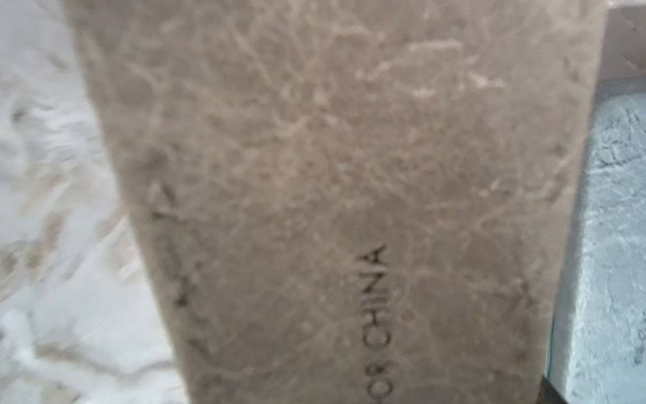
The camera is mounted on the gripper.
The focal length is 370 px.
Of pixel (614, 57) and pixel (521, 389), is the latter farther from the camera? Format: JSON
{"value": false}

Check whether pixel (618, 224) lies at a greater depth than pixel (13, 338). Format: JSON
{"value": false}

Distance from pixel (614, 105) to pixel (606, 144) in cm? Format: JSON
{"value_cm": 1.3}

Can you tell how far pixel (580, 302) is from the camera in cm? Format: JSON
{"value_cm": 14.2}

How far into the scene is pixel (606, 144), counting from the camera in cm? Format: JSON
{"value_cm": 11.8}

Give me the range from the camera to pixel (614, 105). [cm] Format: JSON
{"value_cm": 11.4}

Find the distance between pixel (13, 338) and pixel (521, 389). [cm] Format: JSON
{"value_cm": 23.5}

